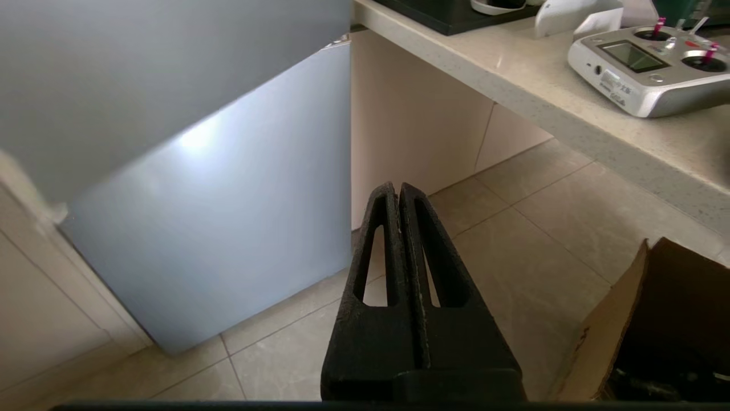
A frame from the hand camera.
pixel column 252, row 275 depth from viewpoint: 40.2 inches.
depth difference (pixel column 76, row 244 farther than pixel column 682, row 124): 9.5 inches.
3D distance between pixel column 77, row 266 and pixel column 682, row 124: 43.7 inches.
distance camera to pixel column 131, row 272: 31.3 inches.
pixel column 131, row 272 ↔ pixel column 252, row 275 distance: 11.9 inches.
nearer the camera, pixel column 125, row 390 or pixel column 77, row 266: Pixel column 77, row 266.
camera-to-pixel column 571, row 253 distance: 53.5 inches.
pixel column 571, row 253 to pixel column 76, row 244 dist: 57.8 inches.
